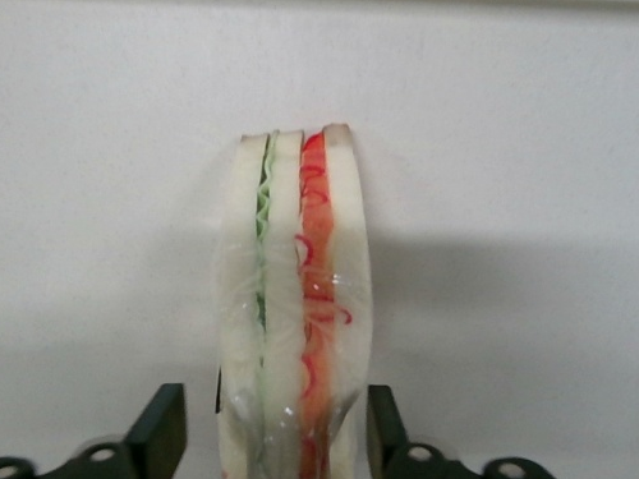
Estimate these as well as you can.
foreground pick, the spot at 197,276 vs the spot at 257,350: The spot at 257,350
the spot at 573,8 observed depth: 202 mm
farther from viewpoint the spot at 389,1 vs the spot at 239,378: The spot at 389,1
